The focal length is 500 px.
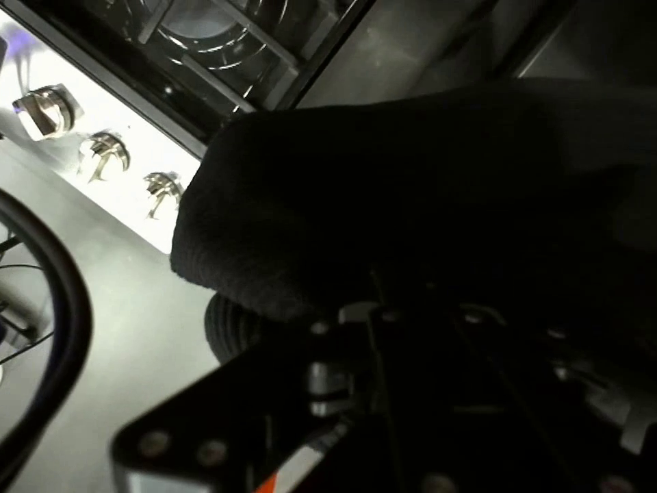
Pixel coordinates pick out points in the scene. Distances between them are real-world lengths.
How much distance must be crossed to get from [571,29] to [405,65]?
157 mm

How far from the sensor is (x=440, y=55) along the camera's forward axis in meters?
0.52

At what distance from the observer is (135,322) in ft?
5.61

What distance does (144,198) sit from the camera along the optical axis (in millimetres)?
529

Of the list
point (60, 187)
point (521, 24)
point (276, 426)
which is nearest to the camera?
point (276, 426)

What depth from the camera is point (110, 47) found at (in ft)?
1.73

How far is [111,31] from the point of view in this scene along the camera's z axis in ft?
1.72

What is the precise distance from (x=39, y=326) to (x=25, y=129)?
1.43 m

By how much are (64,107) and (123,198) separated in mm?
109

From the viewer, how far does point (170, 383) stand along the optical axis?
70.16 inches

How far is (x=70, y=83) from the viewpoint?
1.641 feet

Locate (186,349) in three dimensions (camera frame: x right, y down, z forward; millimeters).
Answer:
(-494, 358, 1736)

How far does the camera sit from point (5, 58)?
0.50 meters

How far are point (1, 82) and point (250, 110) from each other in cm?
26.2

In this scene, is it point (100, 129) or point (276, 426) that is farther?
point (100, 129)

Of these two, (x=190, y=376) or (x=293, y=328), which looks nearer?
(x=293, y=328)

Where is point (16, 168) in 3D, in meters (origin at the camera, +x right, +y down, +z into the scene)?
(-0.975, -0.243, 1.549)
